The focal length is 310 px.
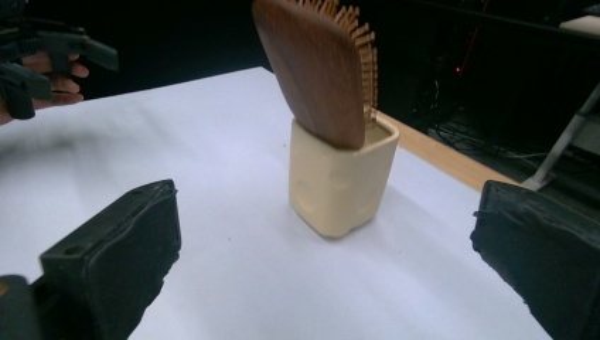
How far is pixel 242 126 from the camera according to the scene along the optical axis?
1.610 ft

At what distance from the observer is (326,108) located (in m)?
0.213

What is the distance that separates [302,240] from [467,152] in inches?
64.92

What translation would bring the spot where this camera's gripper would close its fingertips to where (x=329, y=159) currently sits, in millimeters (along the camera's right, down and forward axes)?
(16, -15, 144)

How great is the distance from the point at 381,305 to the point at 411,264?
0.191 ft

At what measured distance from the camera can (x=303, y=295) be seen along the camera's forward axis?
269 millimetres

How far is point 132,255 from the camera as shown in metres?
0.066

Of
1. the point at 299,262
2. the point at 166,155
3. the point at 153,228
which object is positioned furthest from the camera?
the point at 166,155

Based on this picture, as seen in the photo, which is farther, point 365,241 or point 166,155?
point 166,155

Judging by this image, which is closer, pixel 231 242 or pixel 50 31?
pixel 231 242

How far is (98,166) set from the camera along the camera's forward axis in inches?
15.52

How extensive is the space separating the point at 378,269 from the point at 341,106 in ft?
0.556

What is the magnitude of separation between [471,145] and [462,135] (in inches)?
4.16

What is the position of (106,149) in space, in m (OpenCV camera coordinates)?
(-0.266, -0.028, 0.422)

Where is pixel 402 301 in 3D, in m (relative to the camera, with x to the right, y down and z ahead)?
(0.090, 0.115, 0.268)

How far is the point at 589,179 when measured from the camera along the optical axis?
1.530 m

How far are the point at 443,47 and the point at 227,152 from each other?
5.181ft

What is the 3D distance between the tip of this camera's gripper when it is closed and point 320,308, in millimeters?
185

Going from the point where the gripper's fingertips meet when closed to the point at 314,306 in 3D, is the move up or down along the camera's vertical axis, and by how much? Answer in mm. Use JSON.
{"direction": "down", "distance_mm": 110}

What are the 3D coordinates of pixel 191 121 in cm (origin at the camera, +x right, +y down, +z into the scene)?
(-17.4, -7.9, 49.7)

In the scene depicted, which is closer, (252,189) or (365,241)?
(365,241)

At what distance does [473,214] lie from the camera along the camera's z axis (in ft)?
1.179

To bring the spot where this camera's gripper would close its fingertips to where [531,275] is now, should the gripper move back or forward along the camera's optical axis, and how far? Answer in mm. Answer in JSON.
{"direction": "back", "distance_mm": 43}

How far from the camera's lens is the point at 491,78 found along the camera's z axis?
1537mm

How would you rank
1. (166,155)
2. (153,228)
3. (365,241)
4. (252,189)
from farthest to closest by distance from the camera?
(166,155), (252,189), (365,241), (153,228)

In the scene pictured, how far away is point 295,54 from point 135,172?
297 millimetres

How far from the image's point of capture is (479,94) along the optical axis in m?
1.649
